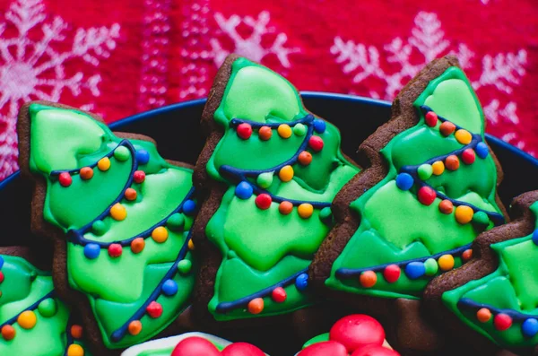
What's the length of the vector from the gingerbread cookie at pixel (414, 198) to the christmas tree cookie at pixel (262, 193)? Use mm. Roughly 51 millimeters
I want to know how far the red candy ball at pixel (357, 332) is from pixel (4, 169). Use mm. Roughly 176 millimeters
What distance separates the red candy ball at pixel (357, 332) from the camera? Use mm. Roughly 310 millimeters
Taking 200 millimeters as the threshold, is the gingerbread cookie at pixel (414, 198) beyond it from the camera? Write 1 for yes and 0 for no. 1
